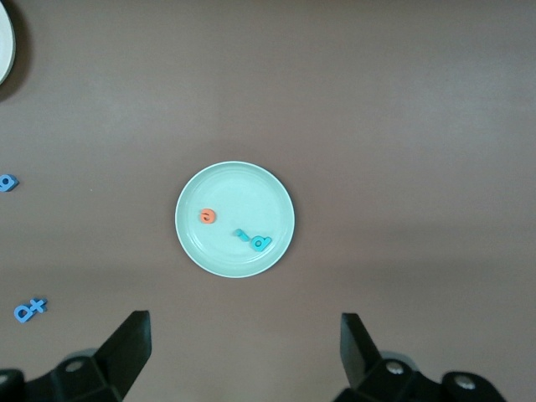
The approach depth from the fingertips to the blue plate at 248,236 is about 0.396 m.
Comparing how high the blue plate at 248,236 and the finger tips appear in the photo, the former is higher.
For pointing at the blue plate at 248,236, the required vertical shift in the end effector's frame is down.
